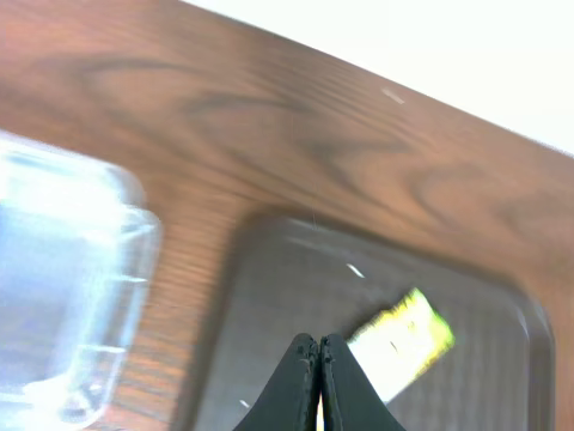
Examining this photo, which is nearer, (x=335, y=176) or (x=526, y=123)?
(x=335, y=176)

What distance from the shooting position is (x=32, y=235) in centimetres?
26.6

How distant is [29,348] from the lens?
0.816 ft

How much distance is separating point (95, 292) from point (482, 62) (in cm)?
36.4

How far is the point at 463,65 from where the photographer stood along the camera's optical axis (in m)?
0.345

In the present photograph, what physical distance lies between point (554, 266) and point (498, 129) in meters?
0.153

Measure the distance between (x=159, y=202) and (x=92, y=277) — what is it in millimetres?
67

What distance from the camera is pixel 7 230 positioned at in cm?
26.3

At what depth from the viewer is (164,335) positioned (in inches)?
10.64

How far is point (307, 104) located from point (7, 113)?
22.4 cm

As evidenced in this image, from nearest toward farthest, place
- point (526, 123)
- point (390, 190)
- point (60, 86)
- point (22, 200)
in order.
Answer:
point (22, 200) → point (60, 86) → point (390, 190) → point (526, 123)

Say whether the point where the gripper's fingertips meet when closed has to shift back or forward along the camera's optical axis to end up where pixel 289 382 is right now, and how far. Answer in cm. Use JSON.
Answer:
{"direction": "back", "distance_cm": 2.7}

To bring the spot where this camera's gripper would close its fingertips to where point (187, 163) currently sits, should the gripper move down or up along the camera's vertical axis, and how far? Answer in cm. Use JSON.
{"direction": "up", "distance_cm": 7.4}

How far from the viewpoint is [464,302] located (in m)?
0.333

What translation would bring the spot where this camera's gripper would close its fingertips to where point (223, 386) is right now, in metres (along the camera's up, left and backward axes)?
(-0.084, 0.050, -0.175)

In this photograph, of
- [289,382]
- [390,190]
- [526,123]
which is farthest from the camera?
[526,123]

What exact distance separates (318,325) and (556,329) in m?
0.243

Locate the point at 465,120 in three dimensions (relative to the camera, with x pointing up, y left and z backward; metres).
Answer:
(0.099, -0.187, -0.392)

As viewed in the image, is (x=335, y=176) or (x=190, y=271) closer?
(x=190, y=271)

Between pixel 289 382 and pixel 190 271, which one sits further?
pixel 190 271

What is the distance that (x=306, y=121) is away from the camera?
1.124ft

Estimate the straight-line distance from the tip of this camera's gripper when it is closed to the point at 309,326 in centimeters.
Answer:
20.6

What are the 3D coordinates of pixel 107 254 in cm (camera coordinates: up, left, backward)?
(-2.7, 12.2, -27.4)

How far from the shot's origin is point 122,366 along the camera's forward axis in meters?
0.258

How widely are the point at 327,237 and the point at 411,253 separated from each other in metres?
0.080

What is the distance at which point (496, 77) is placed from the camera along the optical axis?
348mm

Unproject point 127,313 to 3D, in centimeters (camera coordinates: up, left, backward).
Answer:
(-6.5, 10.7, -26.7)
